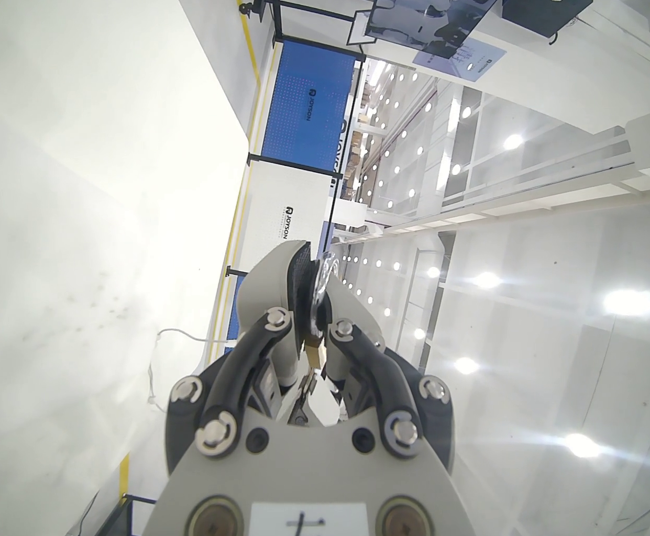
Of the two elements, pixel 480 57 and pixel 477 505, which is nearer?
pixel 480 57

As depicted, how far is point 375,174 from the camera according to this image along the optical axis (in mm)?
9059

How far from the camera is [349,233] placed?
909.0cm

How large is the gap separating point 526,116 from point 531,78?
4342mm

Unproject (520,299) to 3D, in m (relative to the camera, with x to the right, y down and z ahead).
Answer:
(4.665, 0.745, 5.944)

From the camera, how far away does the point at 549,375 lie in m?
5.194

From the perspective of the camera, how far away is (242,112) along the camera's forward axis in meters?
2.405

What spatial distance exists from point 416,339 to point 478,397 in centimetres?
227.9

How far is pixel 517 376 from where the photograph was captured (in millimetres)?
5741

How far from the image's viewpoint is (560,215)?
5.404m

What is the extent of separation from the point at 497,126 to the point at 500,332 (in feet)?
17.359

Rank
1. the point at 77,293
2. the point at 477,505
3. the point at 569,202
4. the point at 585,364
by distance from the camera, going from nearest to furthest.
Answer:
the point at 77,293, the point at 585,364, the point at 569,202, the point at 477,505

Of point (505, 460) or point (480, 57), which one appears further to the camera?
point (505, 460)

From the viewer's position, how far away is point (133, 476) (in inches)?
65.02

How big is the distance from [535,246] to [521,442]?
14.738ft

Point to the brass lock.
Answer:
[316,356]

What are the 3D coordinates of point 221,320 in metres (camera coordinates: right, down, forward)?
(-1.337, 0.679, 3.168)

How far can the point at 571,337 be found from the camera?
4.929m
